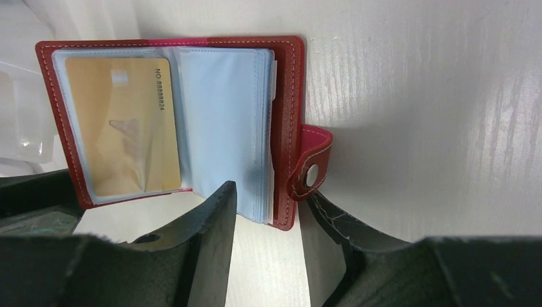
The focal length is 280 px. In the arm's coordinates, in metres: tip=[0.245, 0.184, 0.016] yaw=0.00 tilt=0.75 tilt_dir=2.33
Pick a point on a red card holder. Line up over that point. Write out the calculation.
Red card holder: pixel (301, 141)
Where the gripper would land: (266, 185)
Error right in the image ≈ 0.015 m
Error up in the image ≈ 0.026 m
Image right, in the arm's axes = (cos(yaw), sin(yaw)) = (cos(0.00), sin(0.00)) = (1.000, 0.000)
Image up, in the arm's axes = (-sin(yaw), cos(yaw)) = (0.000, 1.000)
Move = error right × image right + error up × image up = 0.015 × (1.000, 0.000) + 0.026 × (0.000, 1.000) = (0.015, 0.026) m
New position = tip + move = (0.245, 0.184) + (0.015, 0.026) = (0.260, 0.210) m
Distance to move = √(0.015² + 0.026²) = 0.030 m
Lined up to begin with (within 0.02 m)? 0.030 ≥ 0.02, so no
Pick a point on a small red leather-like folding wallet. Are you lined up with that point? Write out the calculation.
Small red leather-like folding wallet: pixel (178, 108)
Where the gripper would land: (266, 185)
Error right in the image ≈ -0.061 m
Error up in the image ≈ 0.036 m
Image right, in the arm's axes = (cos(yaw), sin(yaw)) = (cos(0.00), sin(0.00)) = (1.000, 0.000)
Image up, in the arm's axes = (-sin(yaw), cos(yaw)) = (0.000, 1.000)
Move = error right × image right + error up × image up = -0.061 × (1.000, 0.000) + 0.036 × (0.000, 1.000) = (-0.061, 0.036) m
New position = tip + move = (0.245, 0.184) + (-0.061, 0.036) = (0.184, 0.220) m
Distance to move = √((-0.061)² + 0.036²) = 0.071 m
Lined up (within 0.02 m)? 0.071 ≥ 0.02, so no
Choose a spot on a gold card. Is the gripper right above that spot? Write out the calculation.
Gold card: pixel (119, 86)
Where the gripper would land: (266, 185)
Error right in the image ≈ -0.079 m
Error up in the image ≈ 0.050 m
Image right, in the arm's axes = (cos(yaw), sin(yaw)) = (cos(0.00), sin(0.00)) = (1.000, 0.000)
Image up, in the arm's axes = (-sin(yaw), cos(yaw)) = (0.000, 1.000)
Move = error right × image right + error up × image up = -0.079 × (1.000, 0.000) + 0.050 × (0.000, 1.000) = (-0.079, 0.050) m
New position = tip + move = (0.245, 0.184) + (-0.079, 0.050) = (0.166, 0.234) m
Distance to move = √((-0.079)² + 0.050²) = 0.093 m
Lined up (within 0.02 m)? 0.093 ≥ 0.02, so no
